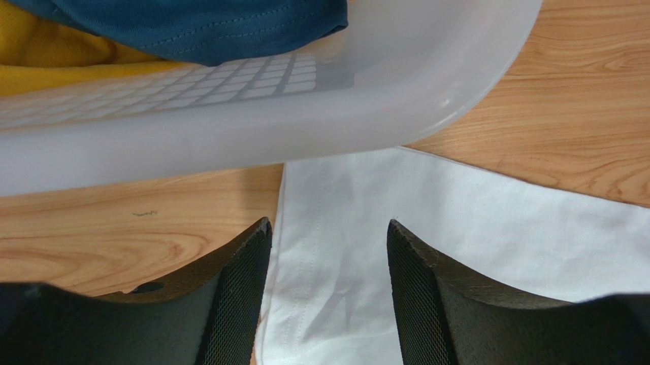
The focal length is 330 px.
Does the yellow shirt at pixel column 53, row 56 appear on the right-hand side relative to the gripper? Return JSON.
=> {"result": false}
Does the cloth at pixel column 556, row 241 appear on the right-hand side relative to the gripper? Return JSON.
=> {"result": true}
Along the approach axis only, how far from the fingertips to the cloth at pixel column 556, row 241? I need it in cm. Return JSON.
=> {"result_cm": 2.0}
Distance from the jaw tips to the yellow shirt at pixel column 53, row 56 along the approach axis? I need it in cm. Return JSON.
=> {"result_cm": 4.9}
